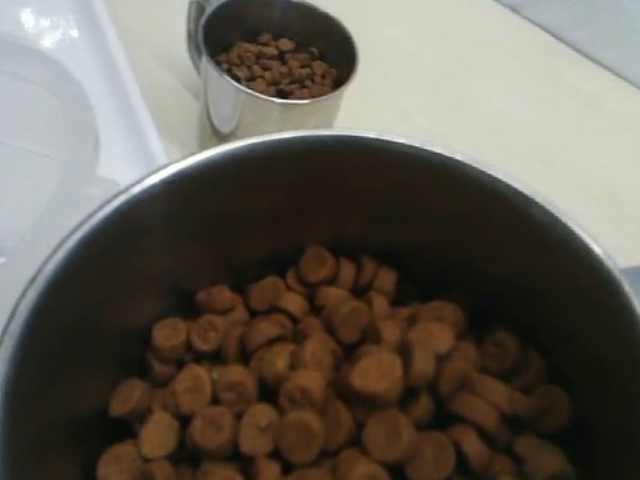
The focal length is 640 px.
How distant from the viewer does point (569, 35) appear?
1.710 feet

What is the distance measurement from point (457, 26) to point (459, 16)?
1.6 centimetres

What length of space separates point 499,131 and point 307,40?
0.161 meters

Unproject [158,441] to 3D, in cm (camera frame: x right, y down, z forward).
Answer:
(-2.5, 3.1, 10.0)

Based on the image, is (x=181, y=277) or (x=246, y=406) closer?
(x=246, y=406)

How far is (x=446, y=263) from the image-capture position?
0.126 m

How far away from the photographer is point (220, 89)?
0.317 meters

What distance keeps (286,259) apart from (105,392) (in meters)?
0.044

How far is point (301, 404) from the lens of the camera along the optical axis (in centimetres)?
8.3

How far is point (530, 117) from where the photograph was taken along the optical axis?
0.464 metres

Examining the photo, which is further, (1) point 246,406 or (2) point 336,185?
(2) point 336,185

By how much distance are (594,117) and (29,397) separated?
47.6 centimetres

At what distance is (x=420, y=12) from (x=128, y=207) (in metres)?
0.461

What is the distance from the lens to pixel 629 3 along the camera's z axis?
0.478 m

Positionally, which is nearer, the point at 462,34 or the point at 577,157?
the point at 577,157

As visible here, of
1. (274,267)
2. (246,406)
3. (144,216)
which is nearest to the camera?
(246,406)

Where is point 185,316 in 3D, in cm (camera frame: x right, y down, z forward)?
(-2.7, 1.5, 12.7)

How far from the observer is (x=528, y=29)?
53.1cm

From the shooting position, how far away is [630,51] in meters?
0.499

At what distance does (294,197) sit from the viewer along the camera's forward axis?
123mm

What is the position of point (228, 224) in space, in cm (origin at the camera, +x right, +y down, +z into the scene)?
(-1.8, -0.3, 12.2)

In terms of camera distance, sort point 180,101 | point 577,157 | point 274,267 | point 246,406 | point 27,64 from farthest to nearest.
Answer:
point 577,157, point 180,101, point 27,64, point 274,267, point 246,406
